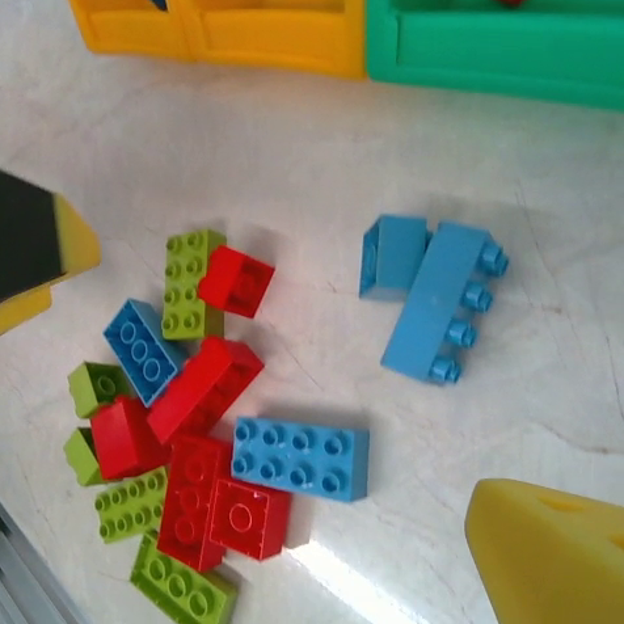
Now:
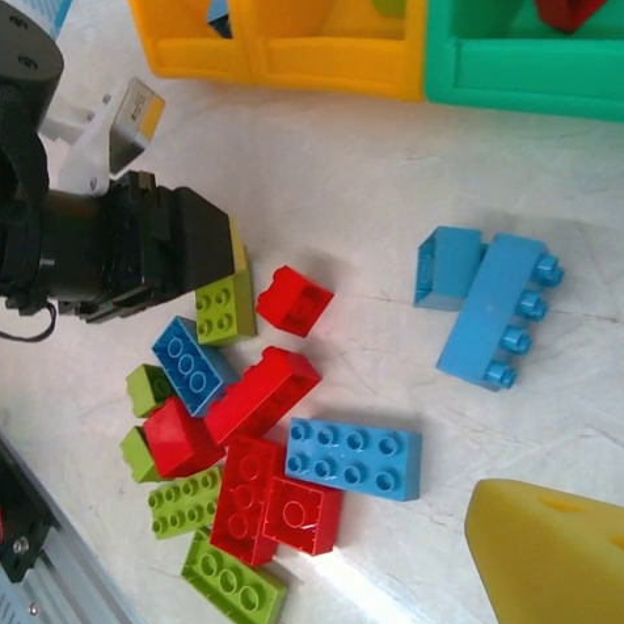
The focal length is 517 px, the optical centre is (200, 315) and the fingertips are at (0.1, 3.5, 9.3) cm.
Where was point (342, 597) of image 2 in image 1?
[292, 599]
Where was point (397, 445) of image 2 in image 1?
[343, 444]
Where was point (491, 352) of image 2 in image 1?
[436, 346]
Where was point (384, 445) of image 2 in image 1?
[330, 444]
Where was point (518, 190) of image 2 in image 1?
[463, 174]
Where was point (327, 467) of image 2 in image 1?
[272, 468]
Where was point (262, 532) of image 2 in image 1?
[209, 537]
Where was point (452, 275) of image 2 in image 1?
[396, 267]
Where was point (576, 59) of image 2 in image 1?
[519, 35]
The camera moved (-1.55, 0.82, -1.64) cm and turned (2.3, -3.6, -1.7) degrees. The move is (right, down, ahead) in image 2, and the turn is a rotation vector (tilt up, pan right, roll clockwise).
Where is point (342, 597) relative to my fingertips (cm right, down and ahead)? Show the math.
Same point in image 1: (292, 599)
Lens distortion: small
Without the rotation = (292, 599) rotated by (-2.3, 3.6, 1.7) degrees = (319, 634)
Disparity in y = 634 − 597 = 37 px
Pixels from centre = 634 − 315 = 319 px
Depth = (focal length × move down − pixels from centre × move ahead) ÷ disparity = (517 × 0.82 − 319 × (-1.64)) ÷ 37 = (423.94 − (-523.16)) ÷ 37 = 947.1 ÷ 37 = 25.6 cm
Right of the camera ≈ 7.1 cm
Down from the camera ≈ 14.1 cm
Offset = (right, down, depth) − fingertips = (7.1, 14.1, 25.6) − (0.1, 3.5, 9.3) = (7.0, 10.6, 16.3) cm
Would the fingertips close on that exact spot? no
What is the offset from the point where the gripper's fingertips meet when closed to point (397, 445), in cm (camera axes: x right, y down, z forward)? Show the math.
Same point in image 1: (343, 444)
Lens distortion: small
Without the rotation = (343, 444) rotated by (-2.3, 3.6, 1.7) degrees = (376, 474)
Disparity in y = 474 − 445 = 29 px
Pixels from centre = 474 − 315 = 159 px
Depth = (focal length × move down − pixels from centre × move ahead) ÷ disparity = (517 × 0.82 − 159 × (-1.64)) ÷ 29 = (423.94 − (-260.76)) ÷ 29 = 684.7 ÷ 29 = 23.6 cm
Right of the camera = (x − centre x) × depth ÷ focal length = (397 − 200) × 23.6 ÷ 517 = 9.0 cm
Down from the camera = (y − centre y) × depth ÷ focal length = (445 − 315) × 23.6 ÷ 517 = 5.9 cm
Offset = (right, down, depth) − fingertips = (9.0, 5.9, 23.6) − (0.1, 3.5, 9.3) = (8.9, 2.4, 14.3) cm
Would the fingertips close on that exact spot? no
